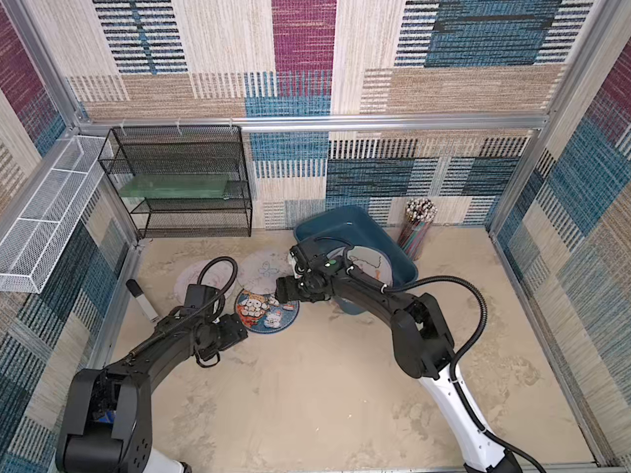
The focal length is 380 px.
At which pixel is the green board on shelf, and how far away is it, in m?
(143, 186), 1.002 m
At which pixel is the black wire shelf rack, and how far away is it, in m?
(177, 184), 1.027 m
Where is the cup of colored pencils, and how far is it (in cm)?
(420, 211), 102.7 cm
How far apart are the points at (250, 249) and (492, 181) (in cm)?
76.8
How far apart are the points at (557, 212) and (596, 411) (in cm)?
48.4
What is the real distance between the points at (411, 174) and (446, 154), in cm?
10.6
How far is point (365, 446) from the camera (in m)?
0.82
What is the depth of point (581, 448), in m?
0.83
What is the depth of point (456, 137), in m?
1.03
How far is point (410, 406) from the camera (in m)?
0.88
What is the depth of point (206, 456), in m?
0.81
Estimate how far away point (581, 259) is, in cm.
89.2
